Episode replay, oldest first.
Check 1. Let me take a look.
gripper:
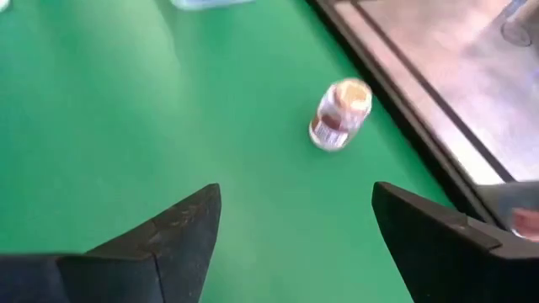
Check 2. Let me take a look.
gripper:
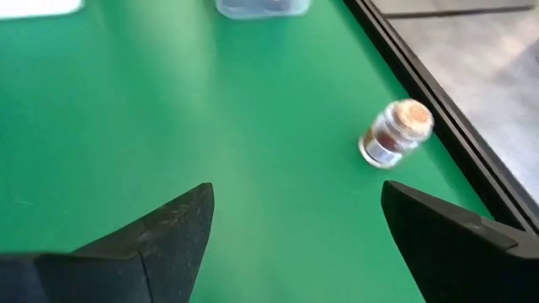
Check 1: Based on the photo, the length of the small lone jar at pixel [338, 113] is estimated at 6.8 cm.
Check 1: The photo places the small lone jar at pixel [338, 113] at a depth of 22.0 cm.
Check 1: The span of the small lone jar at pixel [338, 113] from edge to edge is 3.9 cm.
